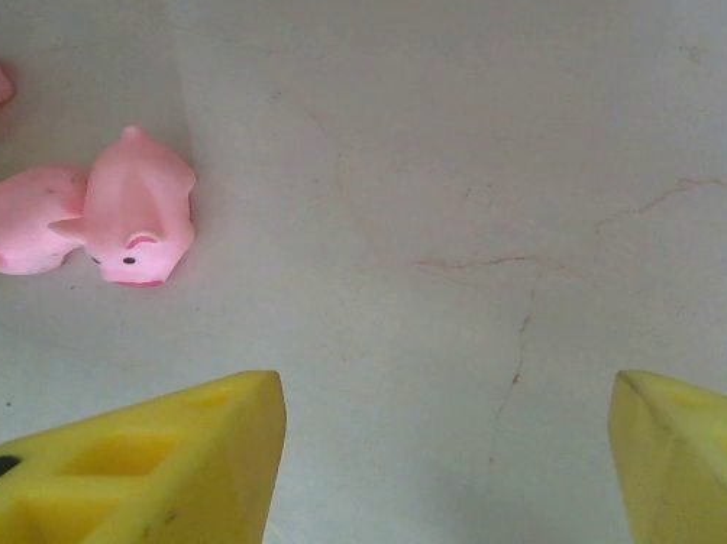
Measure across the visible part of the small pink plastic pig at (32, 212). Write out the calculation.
Actual span ≈ 3.5 cm
Edges: (32, 168), (32, 274)
Span in pixels = 274 − 168 = 106 px
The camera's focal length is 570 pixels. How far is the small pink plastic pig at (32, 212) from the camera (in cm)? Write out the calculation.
Distance = focal length × actual span ÷ span in pixels = 570 × 3.5 ÷ 106 = 18.8 cm
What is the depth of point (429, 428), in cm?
16.5
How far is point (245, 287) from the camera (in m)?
0.184
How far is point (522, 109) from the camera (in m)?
0.181
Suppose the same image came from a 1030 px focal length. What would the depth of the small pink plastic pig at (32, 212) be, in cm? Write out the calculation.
Distance = focal length × actual span ÷ span in pixels = 1030 × 3.5 ÷ 106 = 34.0 cm
